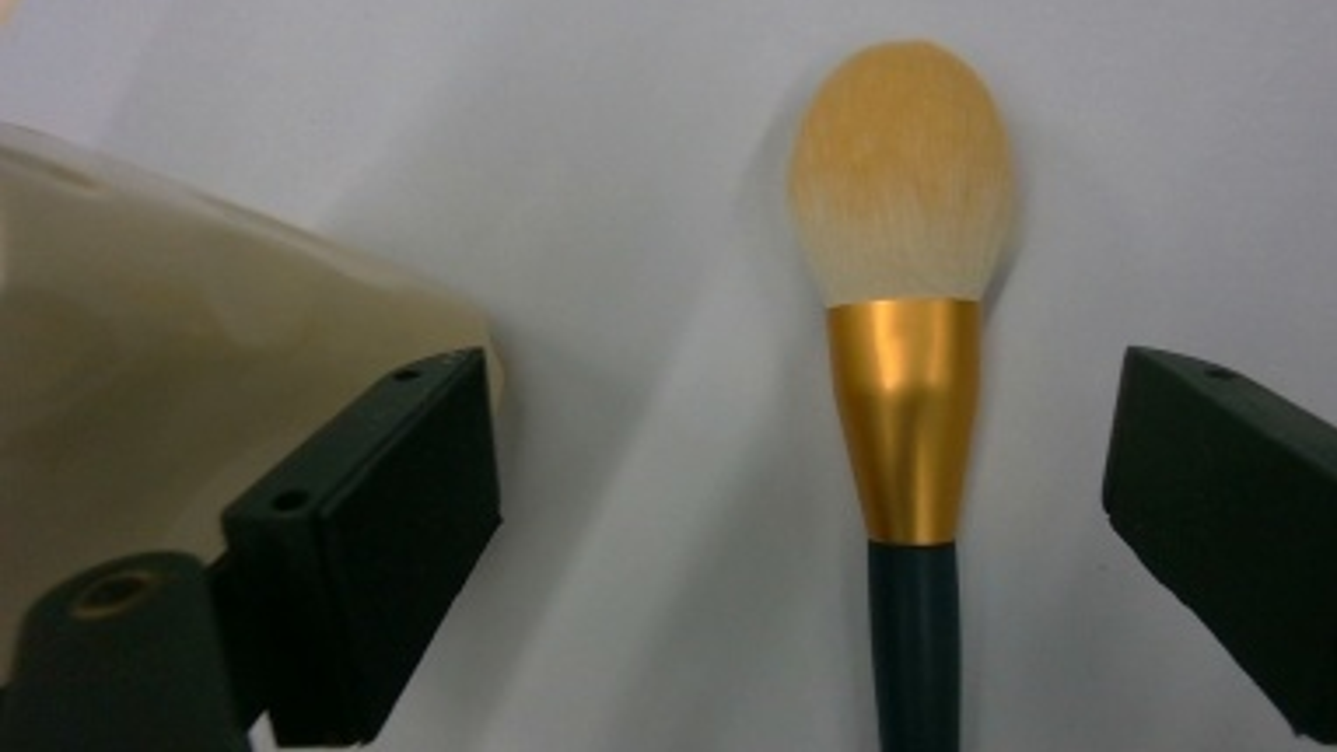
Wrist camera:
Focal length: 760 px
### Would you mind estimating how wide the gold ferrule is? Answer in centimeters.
2.3 centimetres

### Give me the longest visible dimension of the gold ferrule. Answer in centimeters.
4.5 centimetres

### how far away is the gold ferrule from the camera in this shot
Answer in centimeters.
13.9 centimetres

